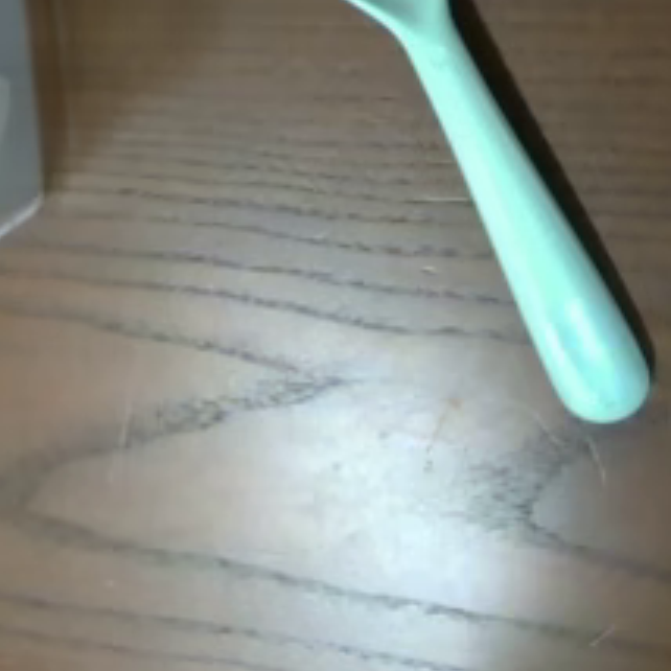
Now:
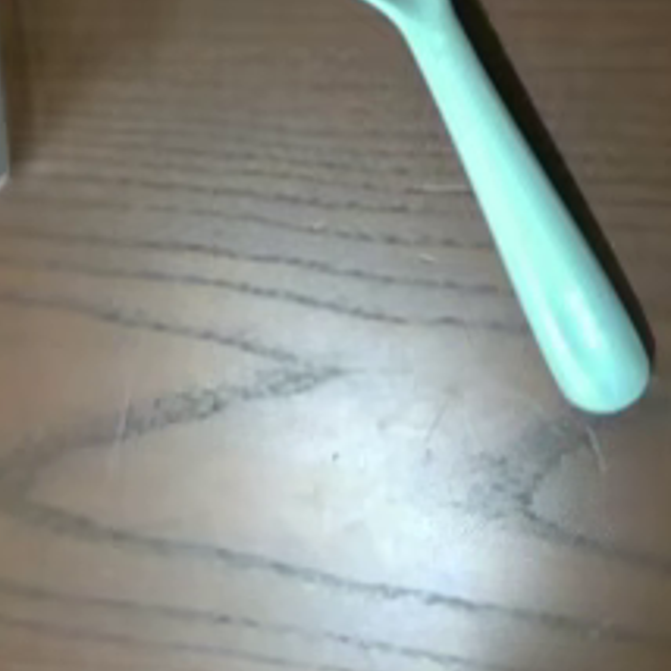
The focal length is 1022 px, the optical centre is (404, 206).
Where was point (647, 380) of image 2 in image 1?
[647, 391]
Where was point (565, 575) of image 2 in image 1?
[567, 585]
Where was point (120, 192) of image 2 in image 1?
[123, 203]
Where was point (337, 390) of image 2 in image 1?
[338, 400]
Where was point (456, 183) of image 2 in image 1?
[456, 194]
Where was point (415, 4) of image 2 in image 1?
[415, 16]
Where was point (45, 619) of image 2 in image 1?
[47, 629]
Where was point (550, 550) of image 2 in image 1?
[551, 560]
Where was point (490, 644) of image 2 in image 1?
[492, 654]
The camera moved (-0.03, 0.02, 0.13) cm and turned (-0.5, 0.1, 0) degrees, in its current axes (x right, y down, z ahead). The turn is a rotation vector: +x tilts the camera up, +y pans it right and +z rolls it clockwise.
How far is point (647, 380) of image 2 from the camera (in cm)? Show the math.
Match in image 1: (647, 391)
Lens distortion: small
Corrected for the turn = (647, 391) rotated by (0.5, -0.1, 0) degrees = (645, 382)
Parallax in x = 645 - 647 = -2 px, too small to triangulate
Depth ≈ 24.2 cm
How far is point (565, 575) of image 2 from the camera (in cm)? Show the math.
Match in image 1: (567, 585)
Lens distortion: small
Corrected for the turn = (567, 585) rotated by (0.5, -0.1, 0) degrees = (565, 575)
Parallax in x = 565 - 565 = 0 px, too small to triangulate
Depth ≈ 26.1 cm
